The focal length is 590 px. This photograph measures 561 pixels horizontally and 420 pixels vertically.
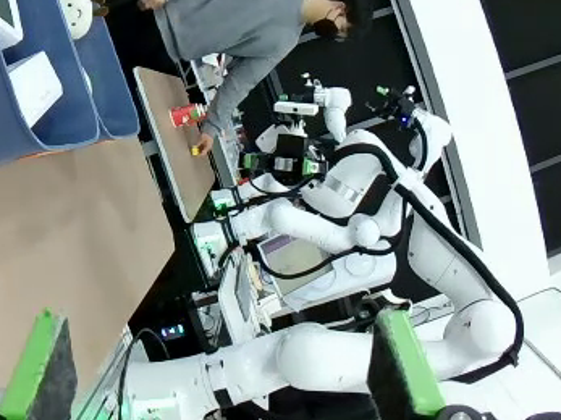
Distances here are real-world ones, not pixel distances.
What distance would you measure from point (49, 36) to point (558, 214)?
4663 mm

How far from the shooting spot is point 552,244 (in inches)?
177.63

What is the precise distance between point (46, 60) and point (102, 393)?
59.2 centimetres

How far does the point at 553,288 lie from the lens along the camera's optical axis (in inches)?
169.71

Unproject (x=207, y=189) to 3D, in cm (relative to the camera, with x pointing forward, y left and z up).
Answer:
(264.0, 32.8, 9.1)

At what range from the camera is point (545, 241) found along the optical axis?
14.791ft

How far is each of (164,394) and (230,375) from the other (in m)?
0.122

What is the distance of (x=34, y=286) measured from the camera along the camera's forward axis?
1.711 feet

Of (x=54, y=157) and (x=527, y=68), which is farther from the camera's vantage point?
(x=527, y=68)

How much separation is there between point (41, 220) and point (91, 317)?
0.425ft

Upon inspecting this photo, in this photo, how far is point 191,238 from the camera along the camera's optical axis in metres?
1.964

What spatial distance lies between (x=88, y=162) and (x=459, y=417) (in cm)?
75.2

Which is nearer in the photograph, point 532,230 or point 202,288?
point 202,288

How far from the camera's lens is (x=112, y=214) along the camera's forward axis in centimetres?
82.4

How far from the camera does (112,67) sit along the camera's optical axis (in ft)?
2.426

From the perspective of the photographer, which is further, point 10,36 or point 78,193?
point 78,193

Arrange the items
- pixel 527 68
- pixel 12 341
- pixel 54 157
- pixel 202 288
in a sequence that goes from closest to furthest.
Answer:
pixel 12 341, pixel 54 157, pixel 202 288, pixel 527 68

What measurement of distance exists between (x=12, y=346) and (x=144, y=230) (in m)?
0.531

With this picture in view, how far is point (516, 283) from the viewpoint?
14.630ft

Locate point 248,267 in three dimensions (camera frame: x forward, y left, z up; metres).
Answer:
(2.725, 0.147, -0.268)

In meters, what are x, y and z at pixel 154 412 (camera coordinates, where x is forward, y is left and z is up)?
(0.986, 0.215, -0.364)

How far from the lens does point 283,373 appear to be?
3.254ft

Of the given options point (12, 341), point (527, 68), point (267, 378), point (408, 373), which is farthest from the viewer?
point (527, 68)
